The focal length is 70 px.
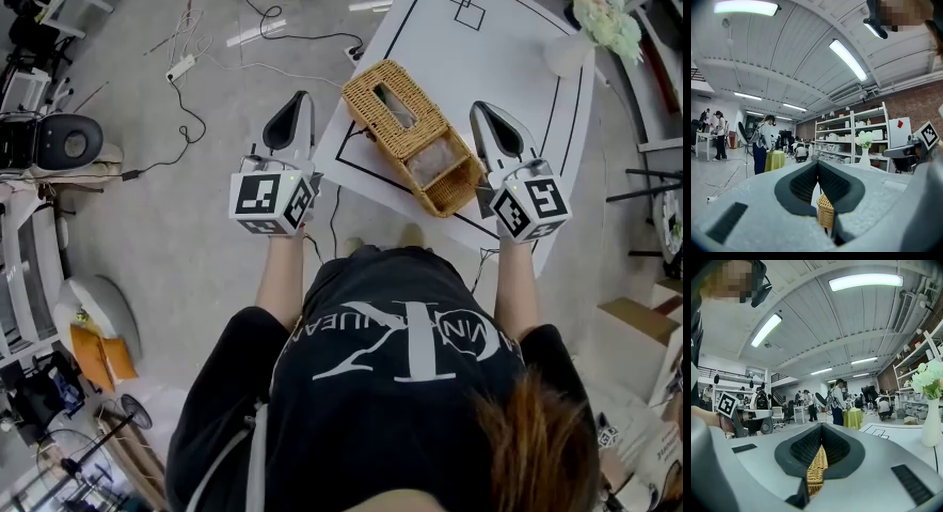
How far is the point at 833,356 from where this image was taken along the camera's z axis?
332.8 cm

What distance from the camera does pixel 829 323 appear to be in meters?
1.622

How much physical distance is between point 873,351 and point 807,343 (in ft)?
9.884

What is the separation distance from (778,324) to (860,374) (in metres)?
5.339

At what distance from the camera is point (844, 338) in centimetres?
212.3

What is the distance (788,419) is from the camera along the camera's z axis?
140.99 inches

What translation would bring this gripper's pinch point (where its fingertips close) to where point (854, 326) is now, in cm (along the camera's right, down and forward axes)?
(105.1, -179.4, 155.9)

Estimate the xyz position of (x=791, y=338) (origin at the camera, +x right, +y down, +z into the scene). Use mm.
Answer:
(-828, -1506, 2108)

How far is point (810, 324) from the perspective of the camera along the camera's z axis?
1640mm

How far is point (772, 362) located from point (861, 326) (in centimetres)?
387.4

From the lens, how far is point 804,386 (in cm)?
510.4

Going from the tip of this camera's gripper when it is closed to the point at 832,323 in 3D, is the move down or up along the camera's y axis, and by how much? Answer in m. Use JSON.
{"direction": "up", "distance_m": 1.743}

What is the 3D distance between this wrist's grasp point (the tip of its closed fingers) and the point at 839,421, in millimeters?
1806

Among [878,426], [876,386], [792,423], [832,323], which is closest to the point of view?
[878,426]

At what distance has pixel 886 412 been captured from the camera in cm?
183.6

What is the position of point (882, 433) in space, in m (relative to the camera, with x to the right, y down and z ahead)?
(0.416, 0.308, 0.324)

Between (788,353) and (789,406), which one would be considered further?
(789,406)

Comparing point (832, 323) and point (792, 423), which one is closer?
point (832, 323)

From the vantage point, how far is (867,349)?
2.642 metres

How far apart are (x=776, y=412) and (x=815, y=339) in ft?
10.301

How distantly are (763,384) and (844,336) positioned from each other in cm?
334.8

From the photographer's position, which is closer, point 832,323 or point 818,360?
point 832,323

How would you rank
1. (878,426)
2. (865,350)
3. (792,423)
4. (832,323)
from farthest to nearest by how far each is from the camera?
(792,423) → (865,350) → (832,323) → (878,426)

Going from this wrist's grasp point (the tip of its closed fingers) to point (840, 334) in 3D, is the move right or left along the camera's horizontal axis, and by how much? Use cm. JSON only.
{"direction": "right", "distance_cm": 73.1}

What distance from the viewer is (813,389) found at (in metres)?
5.000

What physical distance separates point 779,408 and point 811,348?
8.957ft

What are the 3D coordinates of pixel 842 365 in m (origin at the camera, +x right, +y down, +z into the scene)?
(1.559, -1.249, 4.247)
